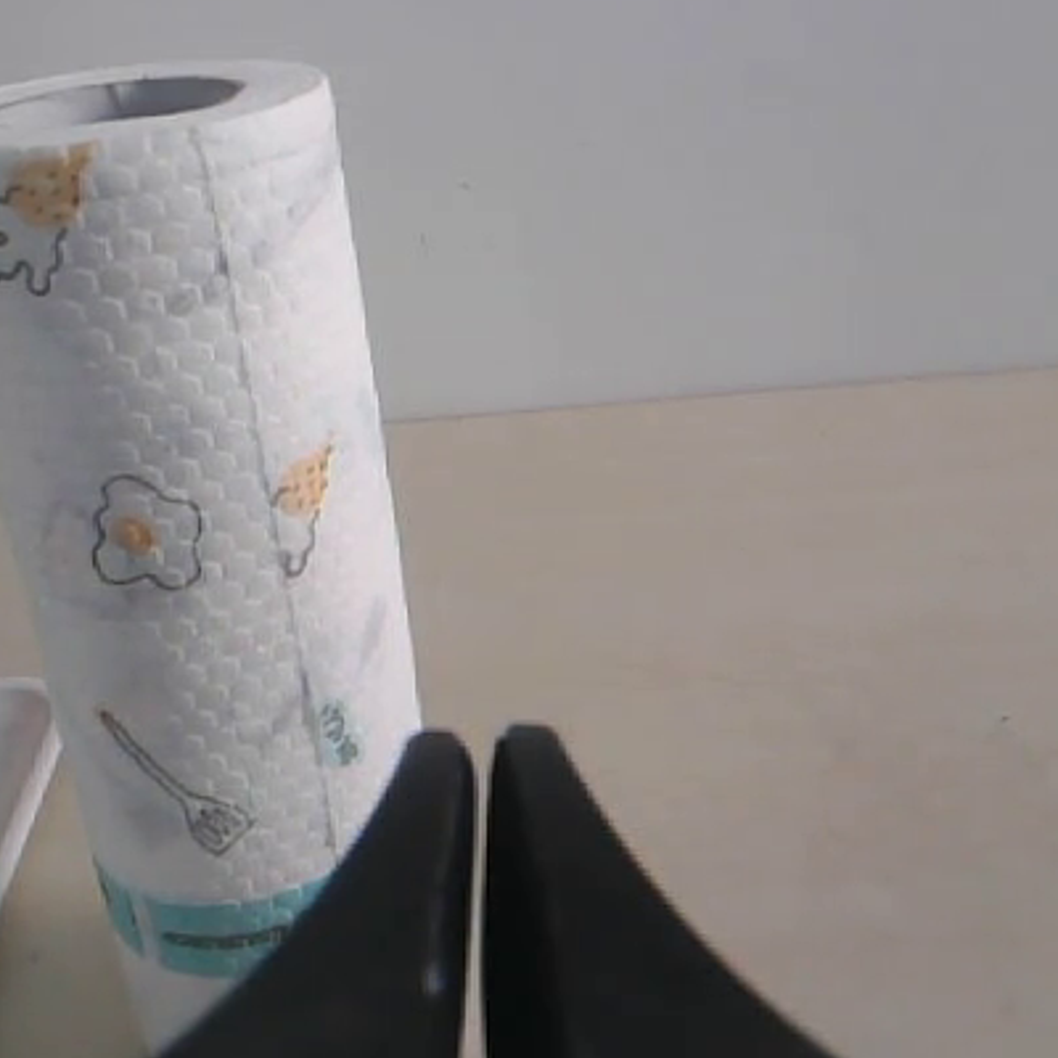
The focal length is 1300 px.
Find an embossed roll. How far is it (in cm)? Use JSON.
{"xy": [138, 239], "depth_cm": 22.2}
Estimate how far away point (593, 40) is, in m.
0.62
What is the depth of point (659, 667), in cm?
48.9
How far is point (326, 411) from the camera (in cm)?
25.4
